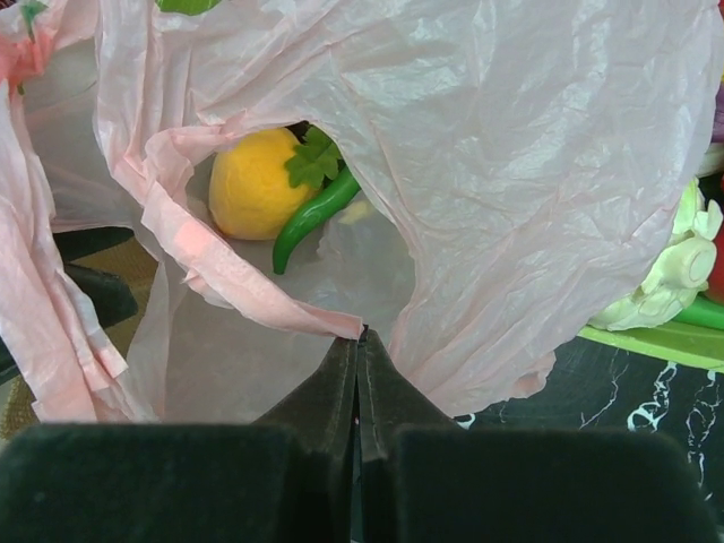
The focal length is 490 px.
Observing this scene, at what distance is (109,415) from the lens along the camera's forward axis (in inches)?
5.54

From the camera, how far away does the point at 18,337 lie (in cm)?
12.8

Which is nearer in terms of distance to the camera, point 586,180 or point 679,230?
point 586,180

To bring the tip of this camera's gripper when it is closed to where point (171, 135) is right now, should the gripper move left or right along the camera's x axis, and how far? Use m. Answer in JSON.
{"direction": "left", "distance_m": 0.055}

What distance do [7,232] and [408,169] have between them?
0.126m

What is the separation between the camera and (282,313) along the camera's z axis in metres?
0.129

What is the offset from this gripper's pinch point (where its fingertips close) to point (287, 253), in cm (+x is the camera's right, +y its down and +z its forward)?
(-4.7, -3.2, 17.1)

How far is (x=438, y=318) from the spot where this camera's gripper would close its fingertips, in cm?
3.5

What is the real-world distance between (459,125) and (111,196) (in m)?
0.135

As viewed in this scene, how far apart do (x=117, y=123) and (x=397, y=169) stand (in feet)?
0.306

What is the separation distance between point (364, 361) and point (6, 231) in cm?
10.1

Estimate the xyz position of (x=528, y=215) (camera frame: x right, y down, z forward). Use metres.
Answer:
(0.062, -0.021, 0.182)

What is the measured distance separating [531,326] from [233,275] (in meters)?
0.104

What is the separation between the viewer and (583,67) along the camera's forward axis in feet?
0.556

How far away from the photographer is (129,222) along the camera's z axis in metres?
0.197

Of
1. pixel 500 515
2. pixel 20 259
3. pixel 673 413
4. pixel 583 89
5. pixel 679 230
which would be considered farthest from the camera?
pixel 673 413

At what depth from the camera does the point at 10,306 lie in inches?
4.98

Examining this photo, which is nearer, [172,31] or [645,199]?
[172,31]

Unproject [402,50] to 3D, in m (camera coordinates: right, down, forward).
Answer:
(0.013, -0.073, 0.163)

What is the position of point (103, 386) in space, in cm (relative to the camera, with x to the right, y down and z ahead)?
(-7.3, 3.3, 13.8)

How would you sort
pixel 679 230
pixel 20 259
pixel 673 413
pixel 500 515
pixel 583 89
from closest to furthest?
pixel 500 515 < pixel 20 259 < pixel 583 89 < pixel 679 230 < pixel 673 413

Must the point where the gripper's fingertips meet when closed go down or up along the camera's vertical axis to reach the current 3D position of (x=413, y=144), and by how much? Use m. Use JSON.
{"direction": "up", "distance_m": 0.067}

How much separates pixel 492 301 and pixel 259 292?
8.6 cm

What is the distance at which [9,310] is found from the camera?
12.6 cm

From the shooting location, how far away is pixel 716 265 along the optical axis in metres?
0.335

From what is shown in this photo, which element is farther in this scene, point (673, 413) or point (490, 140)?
point (673, 413)

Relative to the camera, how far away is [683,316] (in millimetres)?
375
